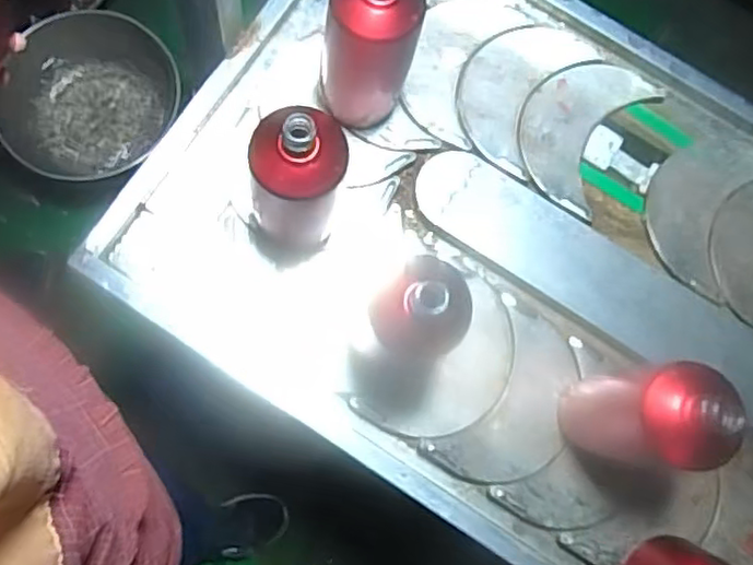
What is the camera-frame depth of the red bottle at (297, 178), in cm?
60.3
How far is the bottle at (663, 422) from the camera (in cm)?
57.8
